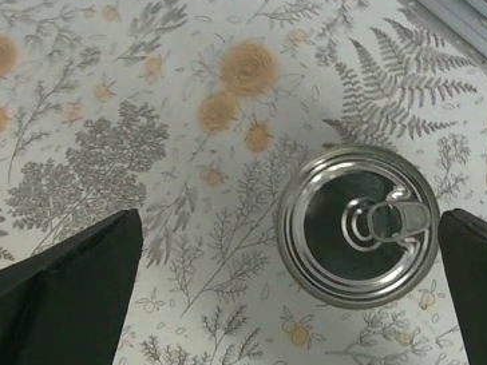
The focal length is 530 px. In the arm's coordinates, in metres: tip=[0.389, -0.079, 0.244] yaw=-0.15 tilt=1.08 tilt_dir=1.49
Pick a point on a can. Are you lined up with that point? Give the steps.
Can: pixel (359, 214)
Going straight down, the gripper lands at: (327, 241)
Error right in the picture ≈ 0.016 m
Error up in the picture ≈ 0.014 m
Picture right, in the arm's axes = (cos(yaw), sin(yaw)) = (cos(-0.15), sin(-0.15)) = (0.989, -0.149)
Picture up, in the arm's axes = (-sin(yaw), cos(yaw)) = (0.149, 0.989)
Move = error right × picture right + error up × picture up = 0.016 × (0.989, -0.149) + 0.014 × (0.149, 0.989) = (0.018, 0.011) m
Goal = tip + move = (0.389, -0.079) + (0.018, 0.011) = (0.407, -0.068) m
Distance to move = √(0.018² + 0.011²) = 0.021 m
Lined up (within 0.02 m)? 0.021 ≥ 0.02, so no
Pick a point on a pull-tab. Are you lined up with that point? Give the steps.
Pull-tab: pixel (394, 221)
Going straight down, the gripper lands at: (327, 241)
Error right in the picture ≈ 0.034 m
Error up in the picture ≈ 0.010 m
Picture right, in the arm's axes = (cos(yaw), sin(yaw)) = (cos(-0.15), sin(-0.15)) = (0.989, -0.149)
Picture up, in the arm's axes = (-sin(yaw), cos(yaw)) = (0.149, 0.989)
Move = error right × picture right + error up × picture up = 0.034 × (0.989, -0.149) + 0.010 × (0.149, 0.989) = (0.035, 0.005) m
Goal = tip + move = (0.389, -0.079) + (0.035, 0.005) = (0.424, -0.074) m
Distance to move = √(0.035² + 0.005²) = 0.035 m
Lined up (within 0.02 m)? 0.035 ≥ 0.02, so no
